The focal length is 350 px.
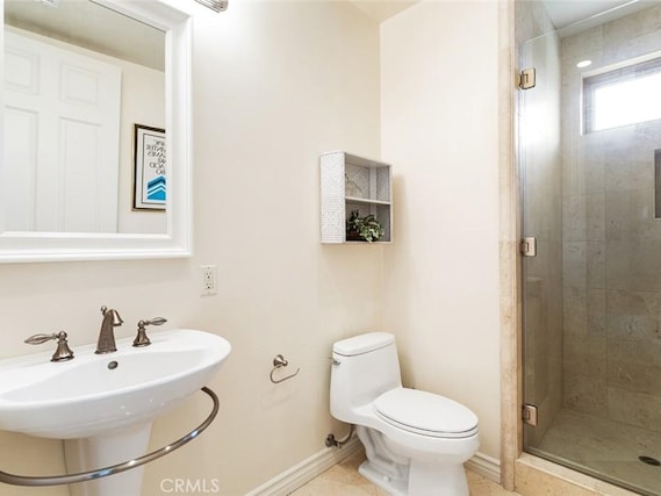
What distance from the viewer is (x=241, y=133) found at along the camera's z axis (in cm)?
147

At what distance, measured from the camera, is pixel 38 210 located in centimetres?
101

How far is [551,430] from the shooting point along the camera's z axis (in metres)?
1.80

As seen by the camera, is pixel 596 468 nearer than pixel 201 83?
No

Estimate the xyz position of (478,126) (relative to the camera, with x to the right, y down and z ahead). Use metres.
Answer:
(0.75, -0.62, 1.79)

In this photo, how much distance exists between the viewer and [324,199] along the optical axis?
176cm

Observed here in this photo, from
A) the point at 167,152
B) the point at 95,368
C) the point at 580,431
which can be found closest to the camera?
the point at 95,368

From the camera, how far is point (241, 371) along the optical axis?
1.46 m

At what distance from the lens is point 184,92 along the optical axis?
49.8 inches

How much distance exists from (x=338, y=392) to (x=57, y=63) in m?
1.66

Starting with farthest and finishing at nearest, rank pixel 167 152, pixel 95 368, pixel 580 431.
pixel 580 431, pixel 167 152, pixel 95 368

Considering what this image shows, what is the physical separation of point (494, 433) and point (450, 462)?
484mm

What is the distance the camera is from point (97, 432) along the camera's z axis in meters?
0.80

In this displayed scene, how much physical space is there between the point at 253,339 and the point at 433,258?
1.07m

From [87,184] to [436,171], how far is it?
161 centimetres

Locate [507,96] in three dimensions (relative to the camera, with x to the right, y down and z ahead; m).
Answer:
(0.85, -0.73, 1.68)

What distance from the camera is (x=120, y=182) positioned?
1176 millimetres

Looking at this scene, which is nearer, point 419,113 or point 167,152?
point 167,152

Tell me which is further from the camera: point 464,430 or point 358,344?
point 358,344

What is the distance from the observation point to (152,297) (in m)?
1.21

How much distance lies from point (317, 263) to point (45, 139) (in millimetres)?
1149

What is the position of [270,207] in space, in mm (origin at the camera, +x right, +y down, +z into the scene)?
(-270, -182, 1567)

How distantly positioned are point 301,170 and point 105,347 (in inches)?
43.0
